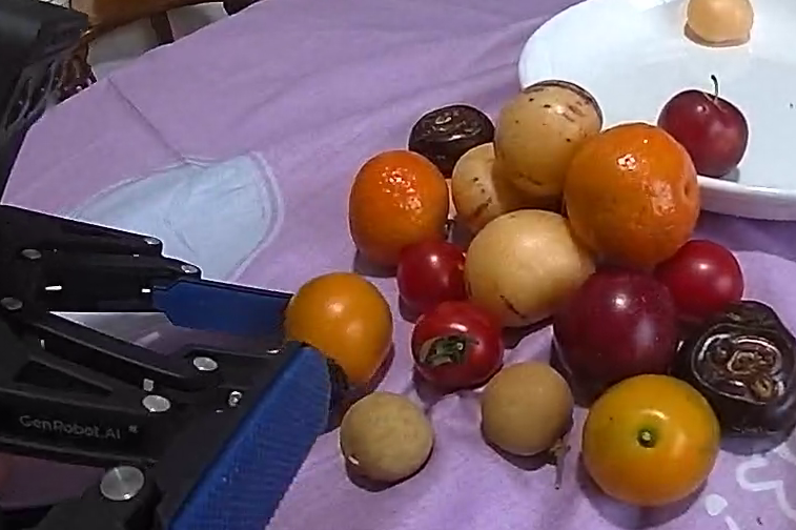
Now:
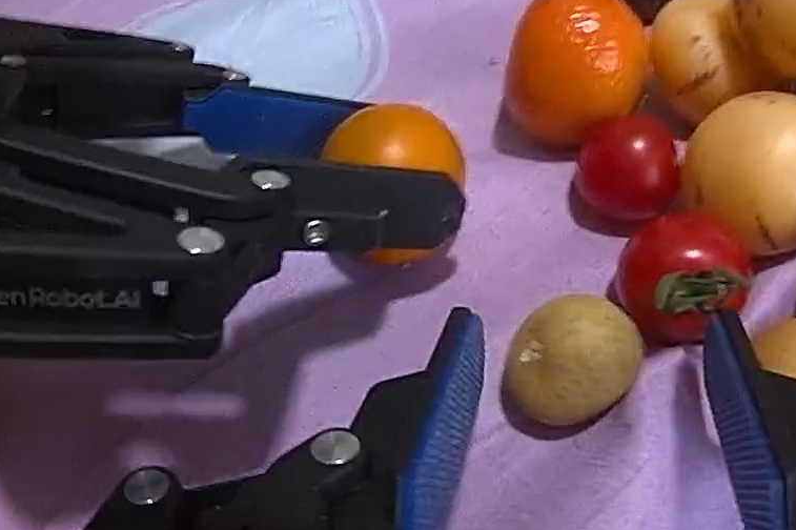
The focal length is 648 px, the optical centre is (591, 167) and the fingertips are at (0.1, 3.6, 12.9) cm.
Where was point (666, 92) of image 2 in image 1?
[462, 219]
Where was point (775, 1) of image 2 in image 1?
[510, 146]
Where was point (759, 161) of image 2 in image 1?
[500, 259]
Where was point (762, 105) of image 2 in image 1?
[508, 220]
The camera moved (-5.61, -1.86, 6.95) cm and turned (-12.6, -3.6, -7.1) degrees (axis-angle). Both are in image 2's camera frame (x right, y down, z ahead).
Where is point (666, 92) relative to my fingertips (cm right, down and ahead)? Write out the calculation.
Same point in image 1: (462, 219)
Lens distortion: small
Without the rotation = (462, 219) rotated by (12.6, 3.6, 7.1) degrees = (506, 62)
Disparity in x = 506 − 666 = -160 px
Pixels from centre = 506 − 591 = -85 px
Depth = (focal length × move right − pixels from centre × move ahead) / disparity = (648 × (-5.61) − (-85) × 6.95) / (-160) = (-3635.28 − (-590.75)) / (-160) = -3044.53 / (-160) = 19.0 cm
Right of the camera = (x − centre x) × depth / focal length = (666 − 591) × 19.0 / 648 = 2.2 cm
Down from the camera = (y − centre y) × depth / focal length = (92 − 167) × 19.0 / 648 = -2.2 cm
Offset = (right, down, depth) − fingertips = (2.2, -2.2, 19.0) − (0.1, 3.6, 12.9) = (2.1, -5.8, 6.1) cm
Between the fingers? no
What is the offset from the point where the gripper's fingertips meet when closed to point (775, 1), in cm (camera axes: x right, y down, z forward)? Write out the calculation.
Same point in image 1: (510, 146)
Lens distortion: small
Without the rotation = (510, 146) rotated by (12.6, 3.6, 7.1) degrees = (561, -7)
Disparity in x = 561 − 775 = -214 px
Pixels from centre = 561 − 591 = -30 px
Depth = (focal length × move right − pixels from centre × move ahead) / disparity = (648 × (-5.61) − (-30) × 6.95) / (-214) = (-3635.28 − (-208.5)) / (-214) = -3426.78 / (-214) = 16.0 cm
Right of the camera ≈ 4.8 cm
Down from the camera ≈ -4.3 cm
Offset = (right, down, depth) − fingertips = (4.8, -4.3, 16.0) − (0.1, 3.6, 12.9) = (4.7, -7.9, 3.1) cm
Between the fingers? no
